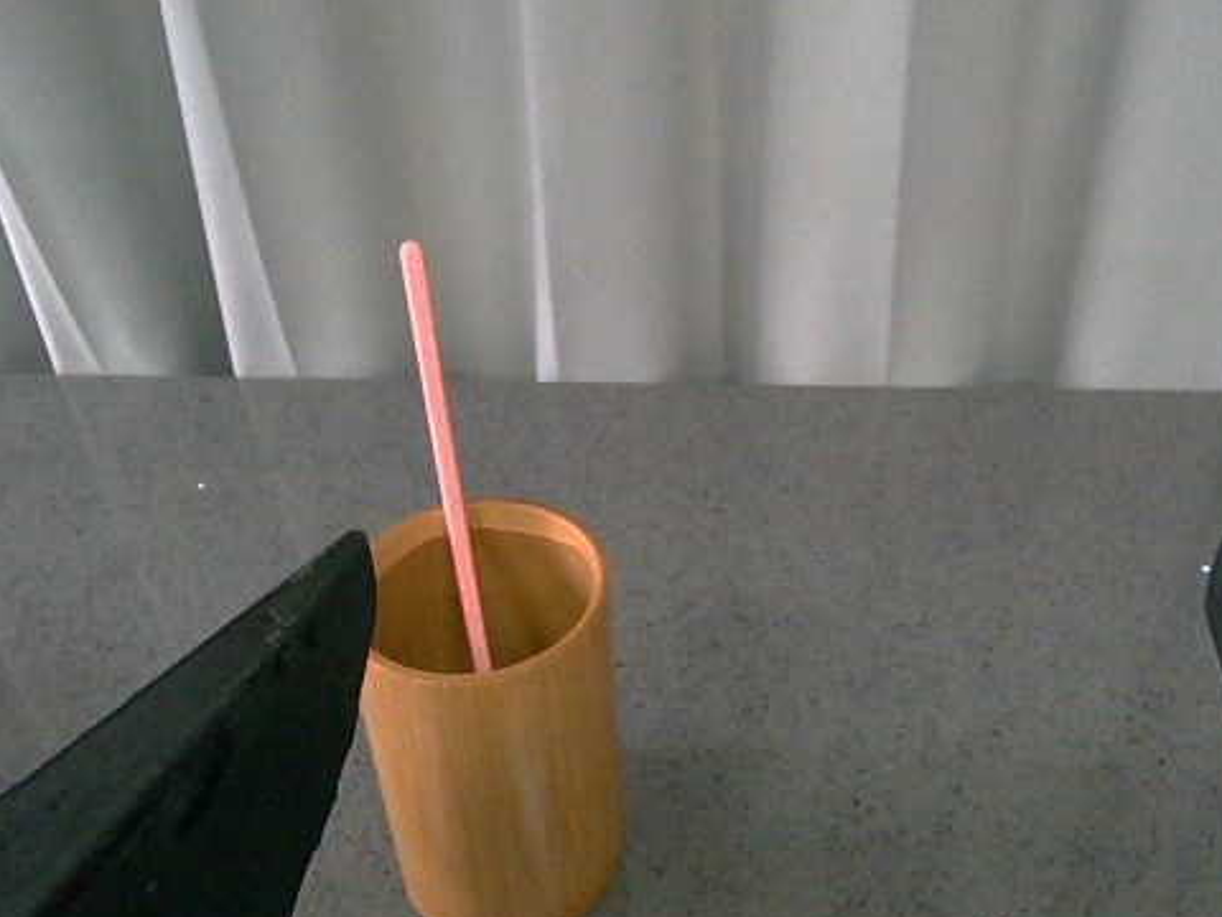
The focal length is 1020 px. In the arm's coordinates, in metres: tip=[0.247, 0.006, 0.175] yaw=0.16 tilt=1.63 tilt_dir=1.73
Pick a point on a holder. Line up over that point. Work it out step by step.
Holder: at (495, 755)
Where the gripper would land: below the picture
Gap right in the picture ≈ -0.069 m
Gap up in the picture ≈ 0.127 m
Picture right, in the arm's axes = (cos(yaw), sin(yaw)) = (cos(0.16), sin(0.16)) = (0.987, 0.159)
Picture up, in the arm's axes = (-sin(yaw), cos(yaw)) = (-0.159, 0.987)
Move = gap right * picture right + gap up * picture up = -0.069 * (0.987, 0.159) + 0.127 * (-0.159, 0.987) = (-0.088, 0.114) m
Target = tip + move = (0.247, 0.006) + (-0.088, 0.114) = (0.159, 0.120) m
Distance to move = sqrt((-0.088)^2 + 0.114^2) = 0.144 m
Lined up before the move (within 0.02 m)? 0.144 >= 0.02, so no
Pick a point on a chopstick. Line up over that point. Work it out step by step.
Chopstick: at (441, 447)
Where the gripper would land: below the picture
Gap right in the picture ≈ -0.093 m
Gap up in the picture ≈ 0.203 m
Picture right, in the arm's axes = (cos(yaw), sin(yaw)) = (cos(0.16), sin(0.16)) = (0.987, 0.159)
Picture up, in the arm's axes = (-sin(yaw), cos(yaw)) = (-0.159, 0.987)
Move = gap right * picture right + gap up * picture up = -0.093 * (0.987, 0.159) + 0.203 * (-0.159, 0.987) = (-0.124, 0.186) m
Target = tip + move = (0.247, 0.006) + (-0.124, 0.186) = (0.123, 0.192) m
Distance to move = sqrt((-0.124)^2 + 0.186^2) = 0.224 m
Lined up before the move (within 0.02 m)? 0.224 >= 0.02, so no
